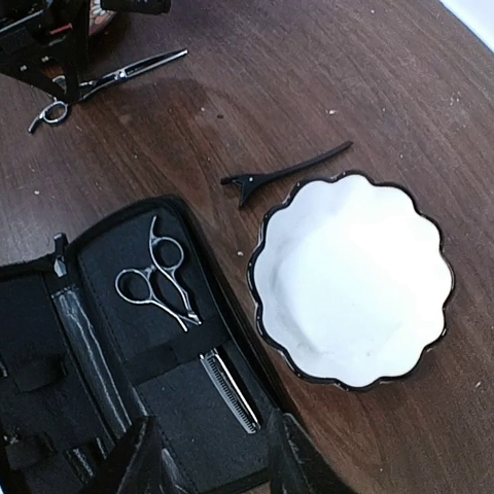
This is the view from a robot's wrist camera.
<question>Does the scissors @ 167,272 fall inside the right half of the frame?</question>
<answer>No.</answer>
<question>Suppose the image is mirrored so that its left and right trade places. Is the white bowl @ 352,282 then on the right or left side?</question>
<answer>Left.</answer>
